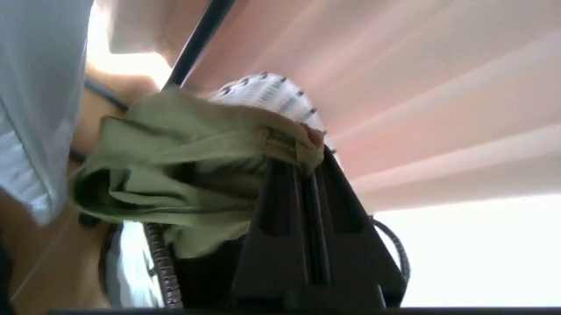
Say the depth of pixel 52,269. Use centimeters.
57.3 centimetres.
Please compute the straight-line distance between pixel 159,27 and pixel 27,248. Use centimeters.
58.5 centimetres.
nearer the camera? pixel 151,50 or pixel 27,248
Pixel 27,248.
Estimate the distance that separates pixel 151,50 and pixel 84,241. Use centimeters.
51.4 centimetres.
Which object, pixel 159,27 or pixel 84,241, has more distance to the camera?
Pixel 159,27.
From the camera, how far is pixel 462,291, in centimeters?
69.3 centimetres.
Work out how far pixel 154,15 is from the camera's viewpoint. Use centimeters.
69.3 centimetres.
